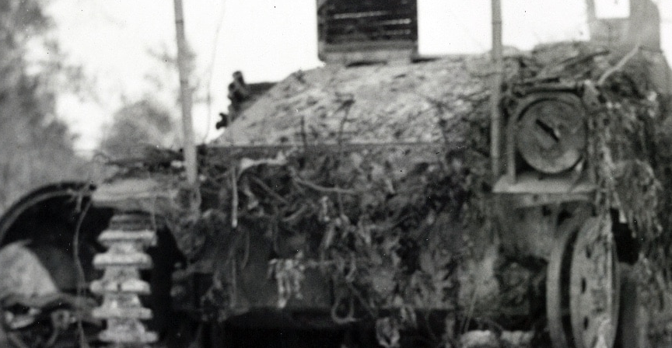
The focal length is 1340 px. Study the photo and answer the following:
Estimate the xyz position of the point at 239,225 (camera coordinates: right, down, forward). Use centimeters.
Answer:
(-50, 27, 692)

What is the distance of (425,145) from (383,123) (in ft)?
1.77

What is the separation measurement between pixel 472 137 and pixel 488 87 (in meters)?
0.47

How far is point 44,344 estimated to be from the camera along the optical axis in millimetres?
9277

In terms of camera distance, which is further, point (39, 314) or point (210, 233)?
point (39, 314)

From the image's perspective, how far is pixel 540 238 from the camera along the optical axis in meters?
6.81

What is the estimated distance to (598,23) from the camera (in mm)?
8727

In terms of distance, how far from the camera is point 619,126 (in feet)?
22.0

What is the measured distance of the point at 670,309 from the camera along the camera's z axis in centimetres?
778

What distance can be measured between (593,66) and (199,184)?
214cm

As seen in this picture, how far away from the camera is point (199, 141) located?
23.8 ft

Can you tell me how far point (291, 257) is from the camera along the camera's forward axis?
690 cm

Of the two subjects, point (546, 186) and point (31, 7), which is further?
point (31, 7)

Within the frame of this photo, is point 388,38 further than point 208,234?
Yes

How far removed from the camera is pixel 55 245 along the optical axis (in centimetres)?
916

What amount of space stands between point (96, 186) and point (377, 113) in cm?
165

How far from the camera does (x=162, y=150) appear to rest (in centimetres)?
706

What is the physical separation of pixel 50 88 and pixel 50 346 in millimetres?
8898

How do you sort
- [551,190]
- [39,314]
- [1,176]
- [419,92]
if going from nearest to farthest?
[551,190] → [419,92] → [39,314] → [1,176]

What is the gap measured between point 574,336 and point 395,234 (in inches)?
39.7

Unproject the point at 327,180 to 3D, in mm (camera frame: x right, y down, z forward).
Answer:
(-45, 33, 6691)

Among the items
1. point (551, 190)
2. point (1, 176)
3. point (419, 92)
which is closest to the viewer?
point (551, 190)

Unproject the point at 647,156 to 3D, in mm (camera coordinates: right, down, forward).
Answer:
(1692, -95, 7259)
